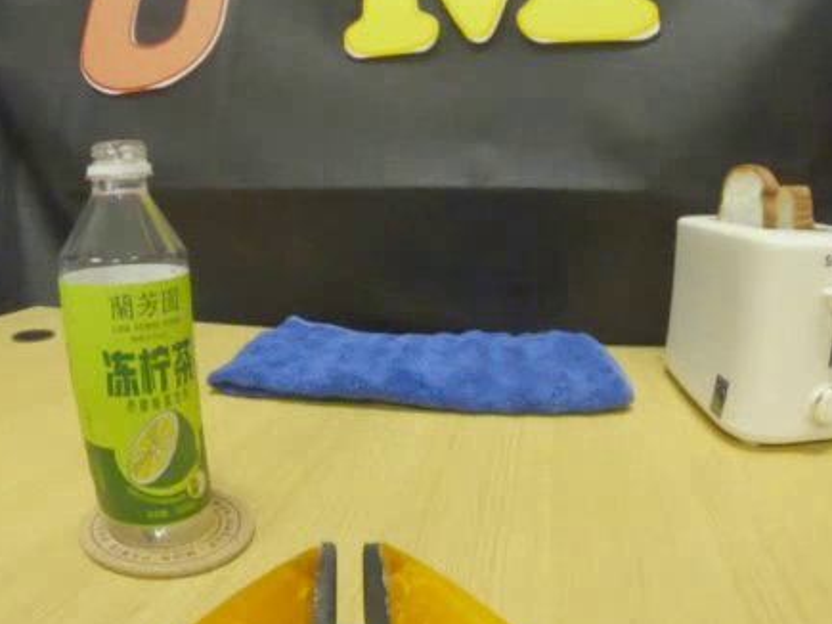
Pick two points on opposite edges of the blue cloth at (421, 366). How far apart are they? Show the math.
Actual span ≈ 34.4 cm
Opposite edges: (235, 357), (625, 377)
Apparent span = √((625 − 235)² + (377 − 357)²) = 391 px
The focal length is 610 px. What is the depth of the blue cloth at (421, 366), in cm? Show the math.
Distance from the camera = focal length × actual span ÷ apparent span = 610 × 34.4 ÷ 391 = 53.7 cm
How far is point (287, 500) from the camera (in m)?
0.320
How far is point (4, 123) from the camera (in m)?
0.914
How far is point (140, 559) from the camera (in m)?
0.244
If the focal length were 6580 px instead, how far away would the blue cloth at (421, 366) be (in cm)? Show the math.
Distance from the camera = focal length × actual span ÷ apparent span = 6580 × 34.4 ÷ 391 = 578.9 cm
